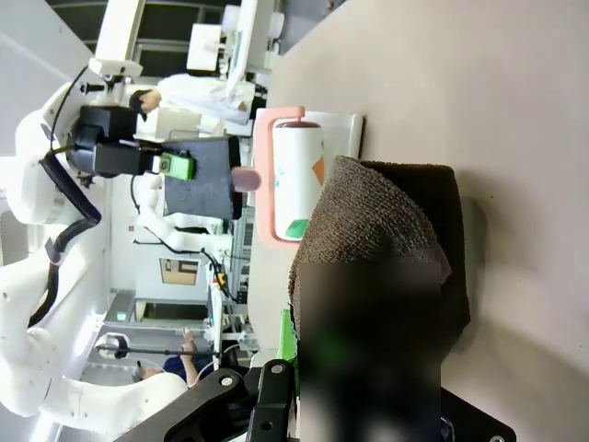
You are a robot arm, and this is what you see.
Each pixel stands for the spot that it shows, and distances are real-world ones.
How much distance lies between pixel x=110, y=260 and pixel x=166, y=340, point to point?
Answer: 186.3 cm
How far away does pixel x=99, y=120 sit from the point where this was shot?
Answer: 34.1 cm
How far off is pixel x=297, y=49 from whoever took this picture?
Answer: 54.0 cm
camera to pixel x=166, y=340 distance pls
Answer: 435.2 cm
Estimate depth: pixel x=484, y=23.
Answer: 15.8 cm
